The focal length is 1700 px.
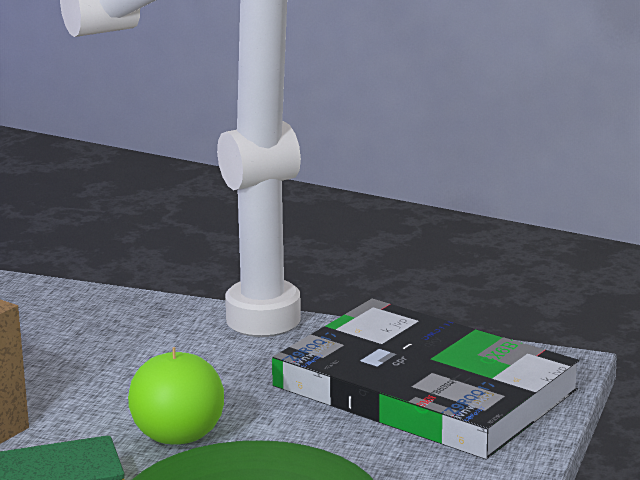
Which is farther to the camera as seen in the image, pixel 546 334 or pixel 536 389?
pixel 546 334

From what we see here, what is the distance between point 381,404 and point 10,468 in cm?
33.3

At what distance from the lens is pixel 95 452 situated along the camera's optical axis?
4.584ft

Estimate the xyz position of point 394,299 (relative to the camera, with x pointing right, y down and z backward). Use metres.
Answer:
(0.168, 0.134, -3.816)

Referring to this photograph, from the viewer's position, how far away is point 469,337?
5.243 ft

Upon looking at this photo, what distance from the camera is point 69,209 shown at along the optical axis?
4.354m

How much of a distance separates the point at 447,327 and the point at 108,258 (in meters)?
2.516

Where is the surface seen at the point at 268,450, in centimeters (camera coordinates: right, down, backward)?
(-4.3, 17.7, -142.4)

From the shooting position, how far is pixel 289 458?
4.647 ft

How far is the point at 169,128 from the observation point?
4.679 meters

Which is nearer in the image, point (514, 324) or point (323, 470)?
point (323, 470)

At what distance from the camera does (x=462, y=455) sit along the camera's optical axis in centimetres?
145.4

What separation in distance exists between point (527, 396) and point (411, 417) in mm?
104

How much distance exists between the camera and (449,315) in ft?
12.250

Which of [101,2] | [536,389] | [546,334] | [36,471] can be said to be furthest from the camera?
[546,334]

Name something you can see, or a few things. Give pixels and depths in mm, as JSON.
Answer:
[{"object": "book", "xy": [427, 376], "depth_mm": 1525}]

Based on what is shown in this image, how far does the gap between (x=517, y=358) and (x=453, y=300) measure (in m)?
2.254

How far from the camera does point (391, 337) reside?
160.0 centimetres
